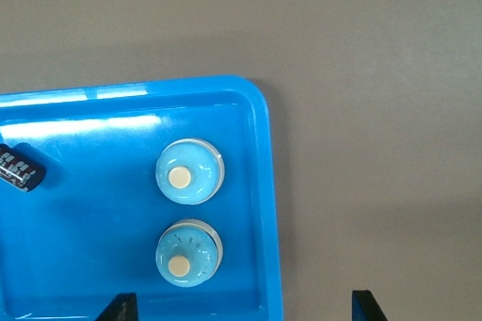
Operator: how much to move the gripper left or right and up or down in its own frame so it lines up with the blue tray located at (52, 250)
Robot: Move 21.7 centimeters left and 5.6 centimeters down.
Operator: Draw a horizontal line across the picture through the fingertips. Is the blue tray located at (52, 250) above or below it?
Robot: In the picture, the blue tray located at (52, 250) is above the fingertips.
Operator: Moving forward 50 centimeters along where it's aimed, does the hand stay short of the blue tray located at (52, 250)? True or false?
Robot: False.
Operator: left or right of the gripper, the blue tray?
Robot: Hmm, left.
